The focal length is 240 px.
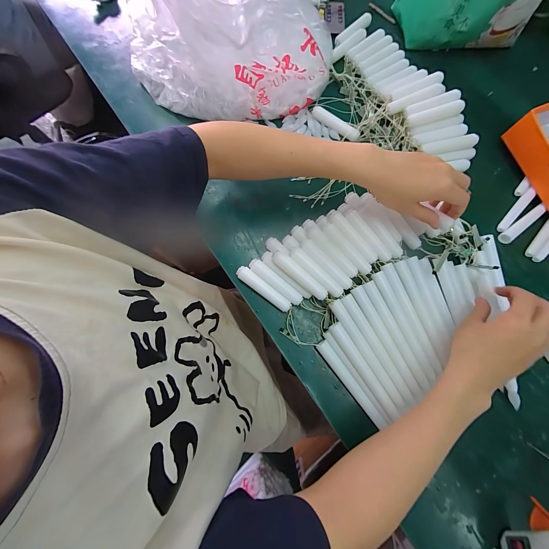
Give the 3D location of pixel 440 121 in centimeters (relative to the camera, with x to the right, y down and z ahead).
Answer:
(26.4, -24.3, 37.7)

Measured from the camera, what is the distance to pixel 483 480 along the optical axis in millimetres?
290

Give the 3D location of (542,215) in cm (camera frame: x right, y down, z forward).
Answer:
(41.5, -9.1, 36.8)

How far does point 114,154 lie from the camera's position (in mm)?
217

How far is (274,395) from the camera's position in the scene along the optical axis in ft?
1.664

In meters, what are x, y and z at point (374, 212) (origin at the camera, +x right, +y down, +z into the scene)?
(0.145, -0.090, 0.344)

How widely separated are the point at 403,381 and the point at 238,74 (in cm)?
50.0

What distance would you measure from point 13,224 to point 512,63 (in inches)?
31.41

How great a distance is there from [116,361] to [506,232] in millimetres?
524

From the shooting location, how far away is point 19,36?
2.458ft

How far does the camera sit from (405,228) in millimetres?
357

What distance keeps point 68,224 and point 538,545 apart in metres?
0.540

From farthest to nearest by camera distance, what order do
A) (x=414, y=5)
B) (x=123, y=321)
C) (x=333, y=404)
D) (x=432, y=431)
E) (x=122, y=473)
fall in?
(x=414, y=5)
(x=333, y=404)
(x=432, y=431)
(x=123, y=321)
(x=122, y=473)

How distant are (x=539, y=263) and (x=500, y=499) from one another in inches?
12.71

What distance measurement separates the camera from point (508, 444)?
29.8 centimetres

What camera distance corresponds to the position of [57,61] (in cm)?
86.6

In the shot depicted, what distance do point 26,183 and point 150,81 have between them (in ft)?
1.244

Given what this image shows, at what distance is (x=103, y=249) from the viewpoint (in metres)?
0.218

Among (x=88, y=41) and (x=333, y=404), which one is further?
(x=88, y=41)

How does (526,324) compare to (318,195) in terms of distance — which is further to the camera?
(318,195)

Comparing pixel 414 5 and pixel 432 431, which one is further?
pixel 414 5

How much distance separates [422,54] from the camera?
470 millimetres

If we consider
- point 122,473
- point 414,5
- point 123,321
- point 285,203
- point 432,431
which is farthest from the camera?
point 414,5
